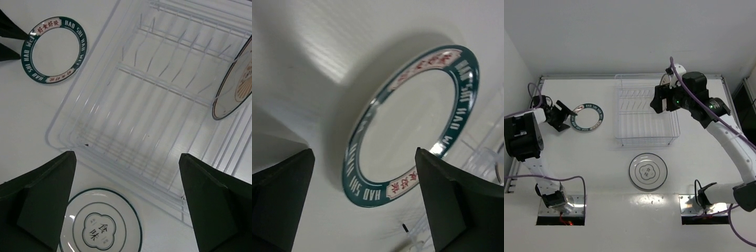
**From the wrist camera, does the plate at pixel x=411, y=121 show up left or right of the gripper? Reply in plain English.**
That's right.

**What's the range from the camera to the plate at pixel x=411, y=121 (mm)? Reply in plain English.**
204 millimeters, roughly.

